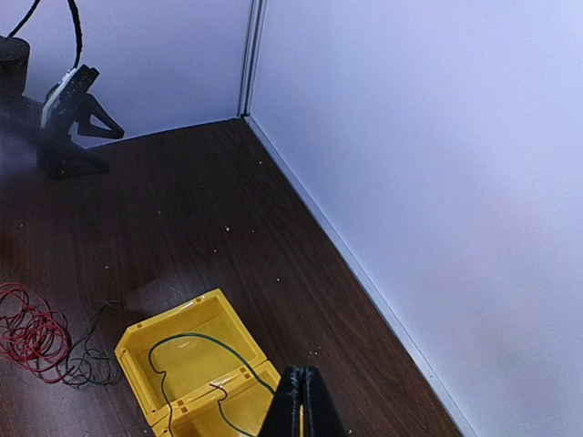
The distance between the camera and the surface at (454, 263) comes out to 16 in.
The range from the camera to the surface at (528, 14) is 8 in.
The camera sees the surface at (410, 217) at a depth of 18 in.
Along the camera's viewing axis, the surface at (383, 205) is 20 in out.
The surface at (506, 299) and the surface at (348, 67) differ in depth, and the closer of them is the surface at (506, 299).
The estimated depth of the surface at (398, 168) from the camera is 18 in.
The direct distance between the surface at (454, 263) and the surface at (398, 168) works out to 6 in.
